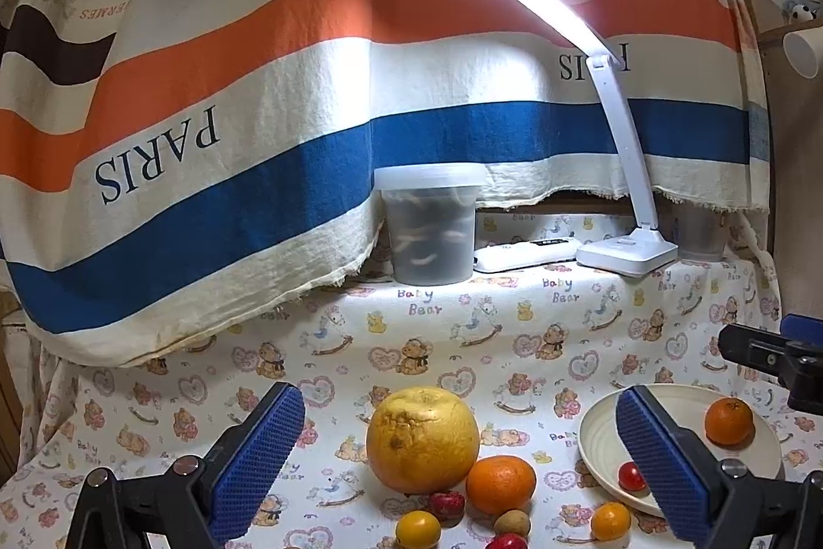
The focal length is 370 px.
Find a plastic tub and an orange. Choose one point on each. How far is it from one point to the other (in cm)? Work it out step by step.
Plastic tub: at (430, 200), depth ≈ 31.0 cm
Orange: at (501, 484), depth ≈ 22.4 cm
Offset in the image plane ≈ 21.2 cm
Depth offset = 31.0 - 22.4 = 8.6 cm
Straight-line distance = √(offset in the image plane² + depth offset²) = √(21.2² + 8.6²) = 22.9 cm
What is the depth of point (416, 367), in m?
0.329
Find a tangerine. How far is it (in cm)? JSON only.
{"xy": [612, 520], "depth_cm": 18.9}
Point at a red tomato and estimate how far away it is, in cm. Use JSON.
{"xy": [629, 476], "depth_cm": 23.3}
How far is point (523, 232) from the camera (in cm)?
44.6
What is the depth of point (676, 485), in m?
0.064
